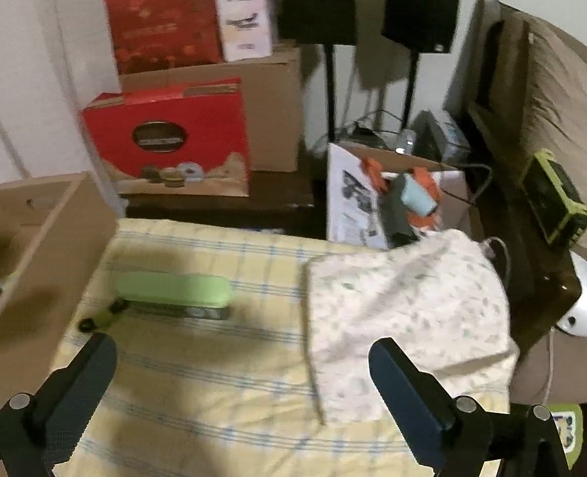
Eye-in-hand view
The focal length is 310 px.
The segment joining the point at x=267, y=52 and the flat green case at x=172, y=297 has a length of 51.3 cm.
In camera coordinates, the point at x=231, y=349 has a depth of 25.0 cm.
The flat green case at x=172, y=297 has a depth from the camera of 23.7 cm.
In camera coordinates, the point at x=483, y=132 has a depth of 64.1 cm.
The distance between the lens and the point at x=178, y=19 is 44.4 cm.
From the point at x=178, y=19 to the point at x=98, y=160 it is 34.7 cm.
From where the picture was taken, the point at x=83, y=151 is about 42.7 cm away.
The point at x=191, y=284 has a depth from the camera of 24.5 cm.
